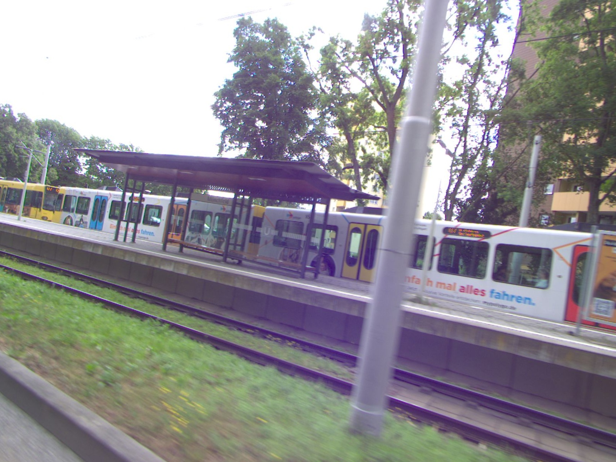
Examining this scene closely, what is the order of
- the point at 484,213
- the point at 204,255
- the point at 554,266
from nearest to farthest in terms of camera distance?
the point at 554,266, the point at 204,255, the point at 484,213

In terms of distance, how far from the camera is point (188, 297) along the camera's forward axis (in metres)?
11.7

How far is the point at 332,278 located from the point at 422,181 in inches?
408

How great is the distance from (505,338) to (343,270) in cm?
805

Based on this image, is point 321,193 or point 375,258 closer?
point 321,193

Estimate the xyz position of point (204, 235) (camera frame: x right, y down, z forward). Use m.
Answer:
(-5.08, 0.20, 18.98)

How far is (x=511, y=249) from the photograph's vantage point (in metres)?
13.2

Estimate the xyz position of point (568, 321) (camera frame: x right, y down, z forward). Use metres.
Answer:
(7.16, 2.38, 10.09)

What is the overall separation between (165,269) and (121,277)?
320 cm

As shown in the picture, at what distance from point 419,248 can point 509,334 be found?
13.8 ft

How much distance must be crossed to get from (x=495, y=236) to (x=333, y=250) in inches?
296

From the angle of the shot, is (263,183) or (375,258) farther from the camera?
(375,258)

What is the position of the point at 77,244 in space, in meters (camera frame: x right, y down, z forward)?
(-8.21, 0.48, 13.94)

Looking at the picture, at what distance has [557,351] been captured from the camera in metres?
6.12

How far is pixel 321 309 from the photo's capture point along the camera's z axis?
366 inches

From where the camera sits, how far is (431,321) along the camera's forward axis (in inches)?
286

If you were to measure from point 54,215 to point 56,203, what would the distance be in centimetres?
79

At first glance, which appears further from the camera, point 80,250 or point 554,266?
point 80,250

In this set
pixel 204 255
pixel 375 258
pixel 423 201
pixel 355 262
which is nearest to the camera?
pixel 423 201

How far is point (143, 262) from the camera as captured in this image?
1198 centimetres

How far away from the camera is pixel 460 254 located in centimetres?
1432

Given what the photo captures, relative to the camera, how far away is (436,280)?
40.1 feet

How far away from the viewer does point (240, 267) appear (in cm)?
1276
